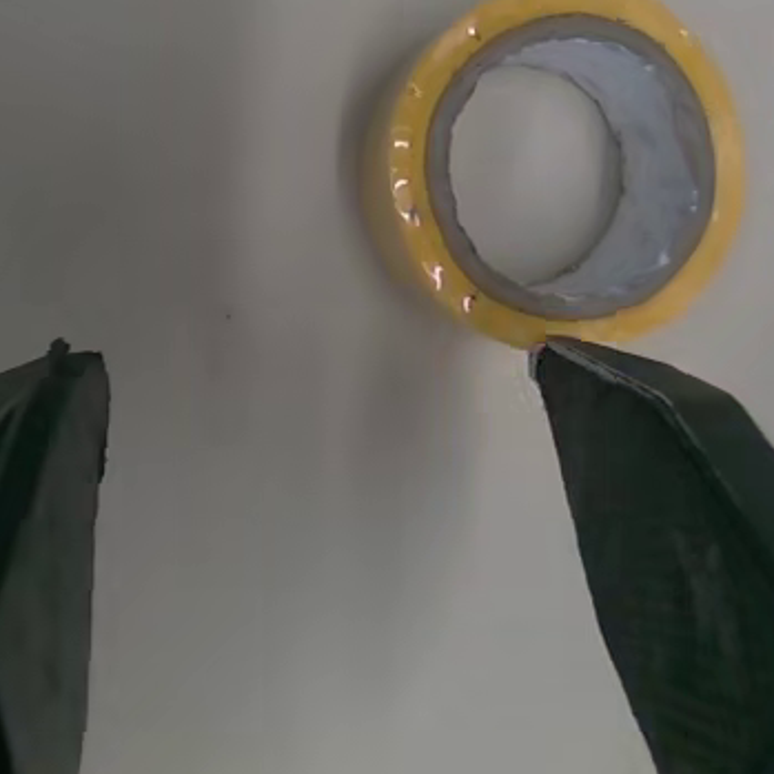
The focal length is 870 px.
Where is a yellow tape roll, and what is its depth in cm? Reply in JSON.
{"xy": [406, 214], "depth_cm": 10.0}
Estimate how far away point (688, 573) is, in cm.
6.8
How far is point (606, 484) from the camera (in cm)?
8.7
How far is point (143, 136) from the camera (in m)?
0.111
